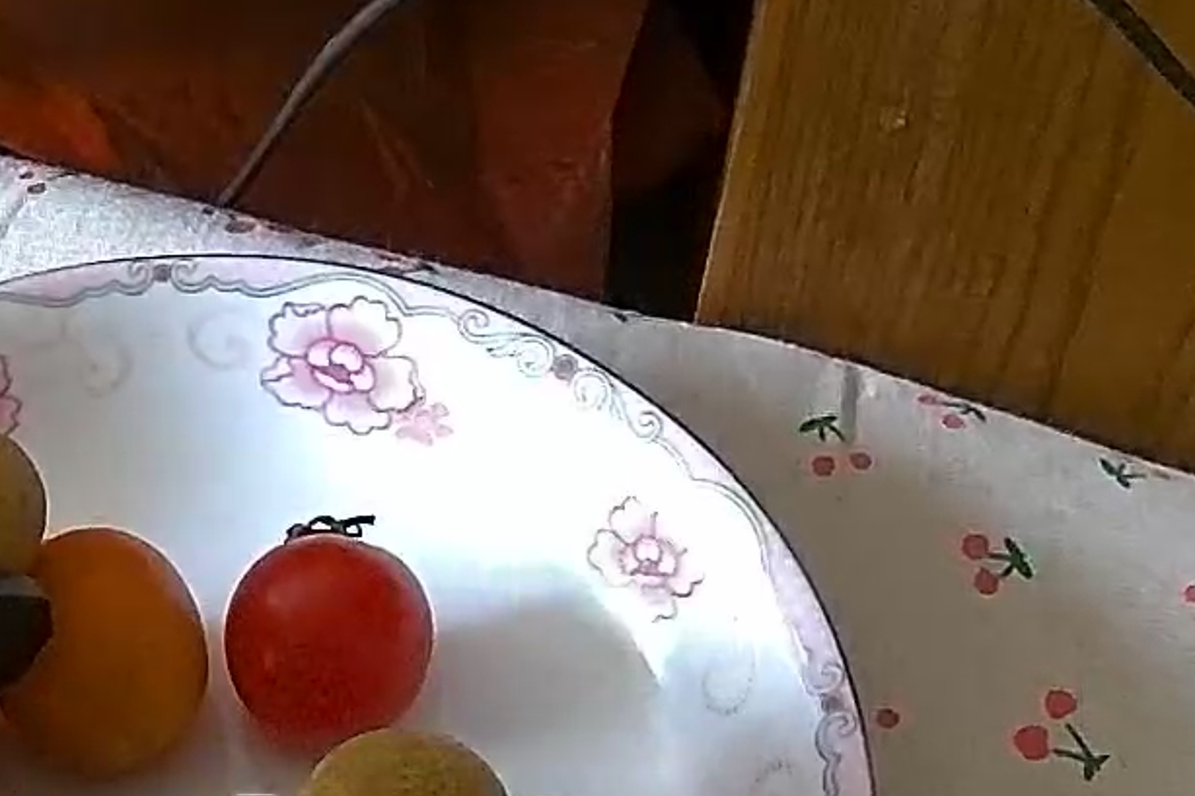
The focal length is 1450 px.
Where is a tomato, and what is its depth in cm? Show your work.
Position in the image: (325, 637)
Edge pixels: (229, 675), (424, 598)
Apparent span = √((424 − 229)² + (675 − 598)²) = 210 px
Physical span ≈ 2.8 cm
Depth = focal length × physical span / apparent span = 1450 × 2.8 / 210 = 19.3 cm
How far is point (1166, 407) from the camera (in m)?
0.231
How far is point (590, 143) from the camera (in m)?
0.345
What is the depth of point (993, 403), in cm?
24.4
